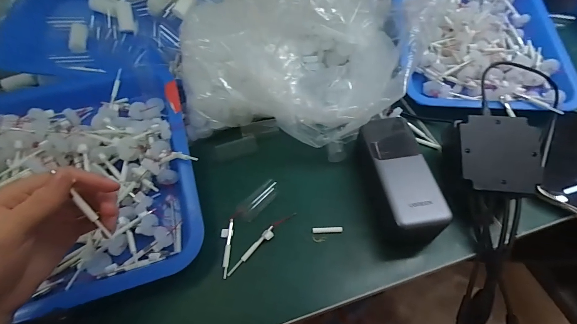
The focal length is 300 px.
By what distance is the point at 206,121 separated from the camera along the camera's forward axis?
37.4 centimetres

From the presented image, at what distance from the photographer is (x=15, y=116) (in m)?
0.34

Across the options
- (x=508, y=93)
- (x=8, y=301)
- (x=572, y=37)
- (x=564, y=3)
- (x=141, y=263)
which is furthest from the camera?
(x=564, y=3)

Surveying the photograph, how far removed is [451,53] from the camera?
1.390ft

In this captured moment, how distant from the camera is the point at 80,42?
0.43 m

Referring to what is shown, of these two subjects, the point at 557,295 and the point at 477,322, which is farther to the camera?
the point at 557,295

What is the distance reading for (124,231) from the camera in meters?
0.30

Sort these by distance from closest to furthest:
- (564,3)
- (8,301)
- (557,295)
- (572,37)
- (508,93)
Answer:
1. (8,301)
2. (508,93)
3. (572,37)
4. (564,3)
5. (557,295)

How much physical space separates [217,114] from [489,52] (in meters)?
0.36

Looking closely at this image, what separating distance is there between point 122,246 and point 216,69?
8.54 inches

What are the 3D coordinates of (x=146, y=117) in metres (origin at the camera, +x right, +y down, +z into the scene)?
(-0.171, -0.053, 0.368)

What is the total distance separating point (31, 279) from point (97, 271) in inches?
2.72

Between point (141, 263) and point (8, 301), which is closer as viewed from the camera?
point (8, 301)

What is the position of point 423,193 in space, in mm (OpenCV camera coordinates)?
(127, 30, 286)

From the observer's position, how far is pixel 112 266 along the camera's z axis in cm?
29.2

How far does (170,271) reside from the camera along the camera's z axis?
0.935ft

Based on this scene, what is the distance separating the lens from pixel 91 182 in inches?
8.49

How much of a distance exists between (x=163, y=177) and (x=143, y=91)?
0.12 metres

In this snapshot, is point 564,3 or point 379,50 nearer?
point 379,50

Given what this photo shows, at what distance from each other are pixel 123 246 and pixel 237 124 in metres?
0.19

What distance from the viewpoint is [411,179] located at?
29.5 cm

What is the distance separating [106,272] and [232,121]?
0.21 metres

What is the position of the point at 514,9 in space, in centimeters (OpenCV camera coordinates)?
(35.1, -23.8, 47.4)
